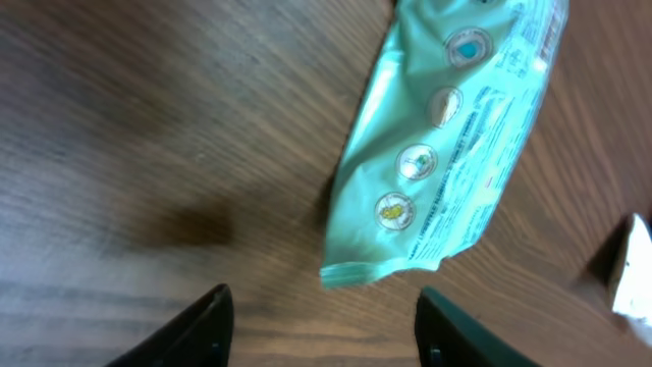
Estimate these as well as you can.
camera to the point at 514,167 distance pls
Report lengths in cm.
I'd say 17.1 cm.

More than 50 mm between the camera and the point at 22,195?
yep

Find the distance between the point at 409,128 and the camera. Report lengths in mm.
It's roughly 107 mm from the lens.

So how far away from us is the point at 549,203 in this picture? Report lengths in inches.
It's about 7.9 in away.

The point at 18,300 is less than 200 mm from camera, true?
yep

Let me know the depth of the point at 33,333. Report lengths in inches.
Its depth is about 3.7 in.

